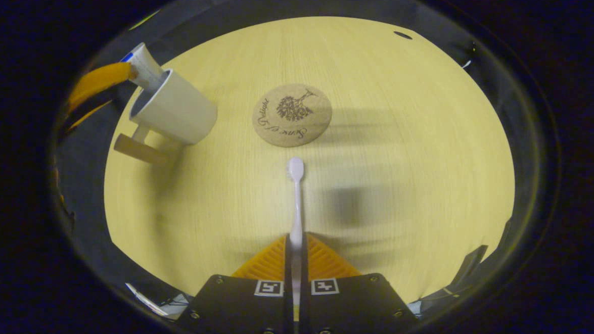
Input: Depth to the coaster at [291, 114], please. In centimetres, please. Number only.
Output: 16.8
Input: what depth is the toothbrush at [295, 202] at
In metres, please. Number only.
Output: 0.140
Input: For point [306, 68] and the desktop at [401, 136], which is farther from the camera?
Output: point [306, 68]
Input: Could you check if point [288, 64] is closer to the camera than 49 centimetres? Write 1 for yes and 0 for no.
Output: 1
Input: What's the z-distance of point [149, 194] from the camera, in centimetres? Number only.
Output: 17.8
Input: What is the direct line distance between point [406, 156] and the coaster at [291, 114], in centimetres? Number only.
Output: 12.8
